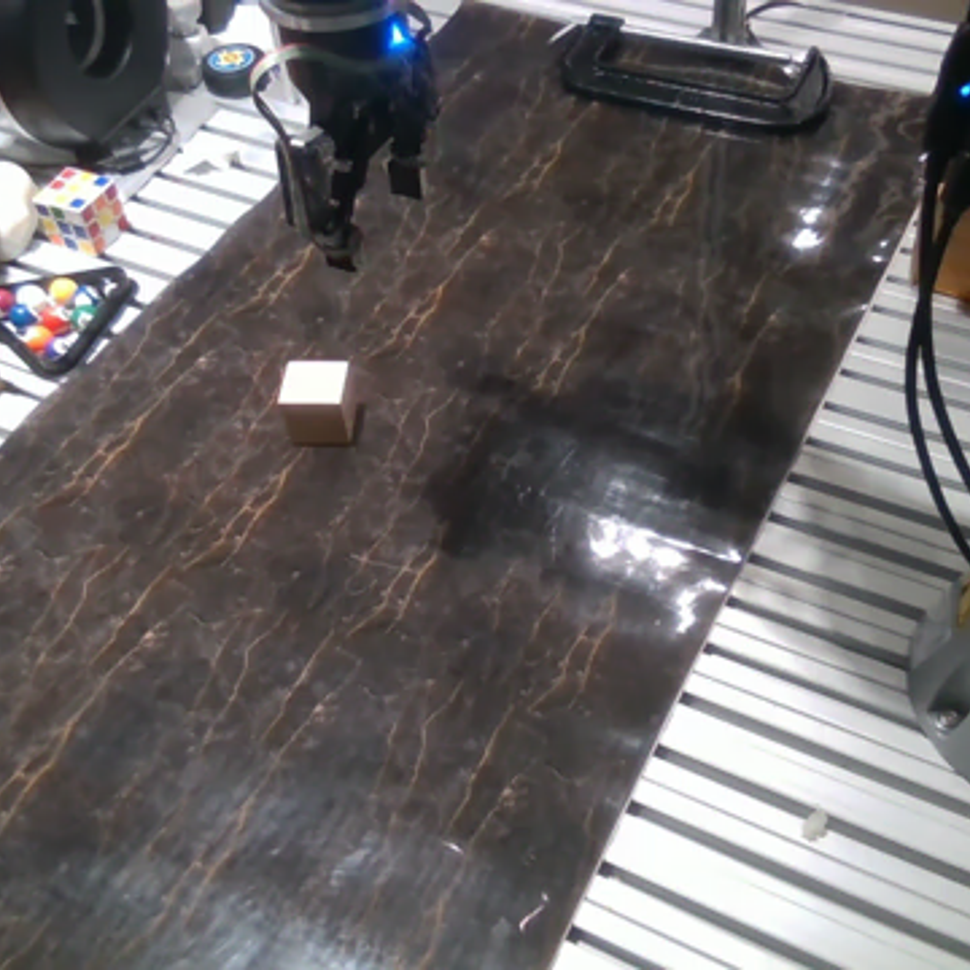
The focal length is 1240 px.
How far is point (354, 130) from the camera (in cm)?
76.0
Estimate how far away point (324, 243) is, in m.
0.792
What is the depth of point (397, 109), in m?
0.782
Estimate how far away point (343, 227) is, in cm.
78.5
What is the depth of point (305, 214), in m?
0.763
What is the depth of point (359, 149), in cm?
76.1
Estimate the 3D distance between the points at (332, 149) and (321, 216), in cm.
4.1
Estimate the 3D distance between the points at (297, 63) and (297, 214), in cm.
8.9
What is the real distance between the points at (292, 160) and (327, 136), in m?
0.028
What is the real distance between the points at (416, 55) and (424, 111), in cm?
4.3
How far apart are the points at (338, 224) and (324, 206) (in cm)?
2.3
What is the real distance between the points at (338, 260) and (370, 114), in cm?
9.3
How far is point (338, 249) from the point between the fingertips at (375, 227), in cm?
5.6
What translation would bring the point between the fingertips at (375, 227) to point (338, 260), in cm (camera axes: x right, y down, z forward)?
-1.9, 3.0, -4.4
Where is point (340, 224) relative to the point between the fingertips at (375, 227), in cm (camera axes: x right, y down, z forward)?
-1.4, 1.2, -6.4
